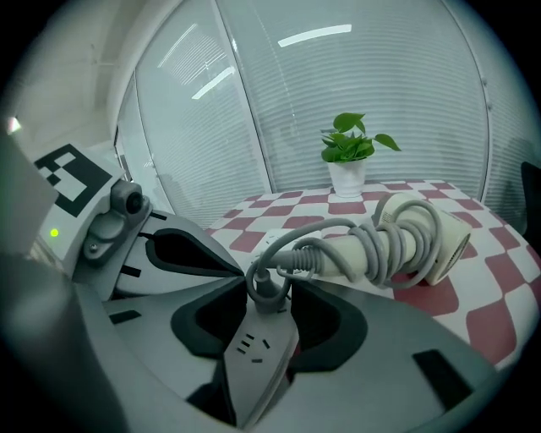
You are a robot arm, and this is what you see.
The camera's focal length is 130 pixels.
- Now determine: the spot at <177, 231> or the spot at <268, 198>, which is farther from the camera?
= spot at <268, 198>
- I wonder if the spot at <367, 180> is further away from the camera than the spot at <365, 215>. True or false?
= true
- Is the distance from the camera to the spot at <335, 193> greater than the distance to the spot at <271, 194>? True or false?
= false
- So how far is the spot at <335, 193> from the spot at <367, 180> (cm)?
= 17.7
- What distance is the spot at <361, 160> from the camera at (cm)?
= 25.0
